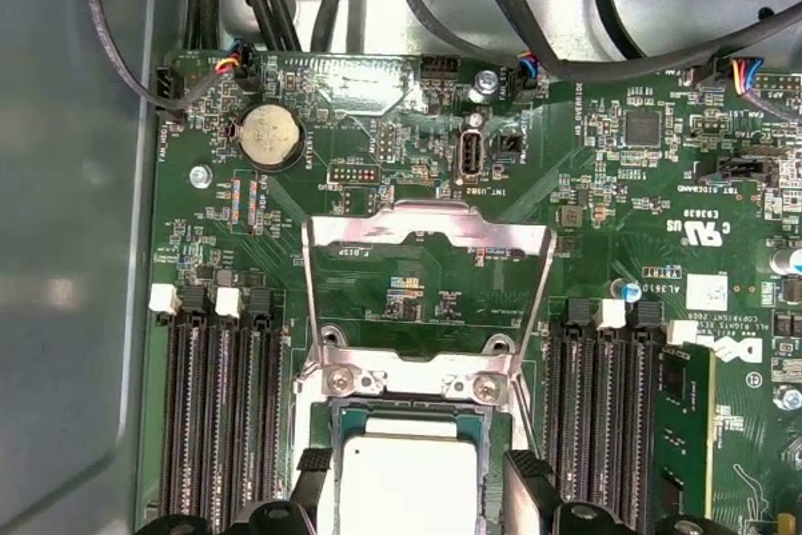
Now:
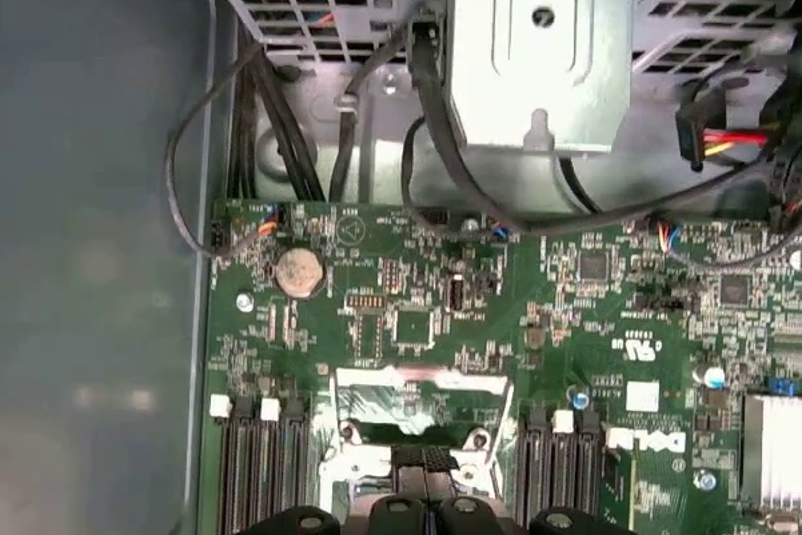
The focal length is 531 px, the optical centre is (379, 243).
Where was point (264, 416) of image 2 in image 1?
[221, 312]
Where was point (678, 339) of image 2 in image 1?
[751, 219]
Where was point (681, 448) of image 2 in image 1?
[756, 358]
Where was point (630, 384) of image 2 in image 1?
[691, 277]
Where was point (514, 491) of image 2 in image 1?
[545, 410]
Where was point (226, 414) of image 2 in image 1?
[171, 309]
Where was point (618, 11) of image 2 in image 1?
out of view
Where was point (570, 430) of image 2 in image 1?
[621, 324]
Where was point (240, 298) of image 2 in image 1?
[195, 171]
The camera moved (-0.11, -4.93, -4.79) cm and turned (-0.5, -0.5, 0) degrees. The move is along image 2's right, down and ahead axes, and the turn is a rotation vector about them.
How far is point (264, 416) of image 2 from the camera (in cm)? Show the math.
Match in image 1: (221, 312)
Lens distortion: small
Without the rotation = (221, 312) rotated by (0.5, 0.5, 0) degrees = (226, 307)
Parallax in y = 307 - 416 = -109 px
Pixels from centre = 307 - 243 = 64 px
Depth = (focal length × move down - pixels from centre × move ahead) / parallax = (531 × (-4.93) - 64 × (-4.79)) / (-109) = (-2617.83 - (-306.56)) / (-109) = -2311.27 / (-109) = 21.2 cm
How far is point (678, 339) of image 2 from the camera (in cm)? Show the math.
Match in image 1: (751, 219)
Lens distortion: small
Without the rotation = (751, 219) rotated by (0.5, 0.5, 0) degrees = (758, 214)
Parallax in y = 214 - 339 = -125 px
Pixels from centre = 214 - 243 = -29 px
Depth = (focal length × move down - pixels from centre × move ahead) / parallax = (531 × (-4.93) - (-29) × (-4.79)) / (-125) = (-2617.83 - 138.91) / (-125) = -2756.74 / (-125) = 22.1 cm
